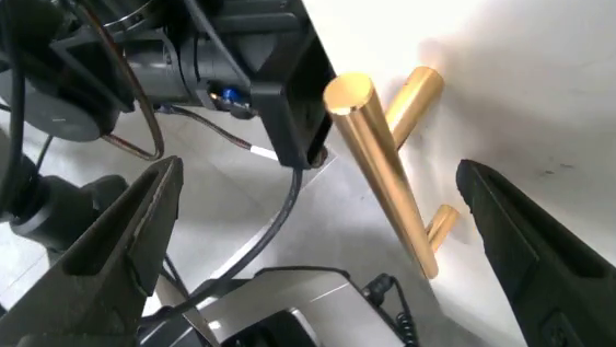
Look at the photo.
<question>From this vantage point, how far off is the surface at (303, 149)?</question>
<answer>22 cm.</answer>
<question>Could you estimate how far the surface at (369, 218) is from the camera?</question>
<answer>83 cm.</answer>
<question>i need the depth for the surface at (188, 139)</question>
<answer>63 cm.</answer>
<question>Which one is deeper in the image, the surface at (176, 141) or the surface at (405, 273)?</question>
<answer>The surface at (405, 273).</answer>
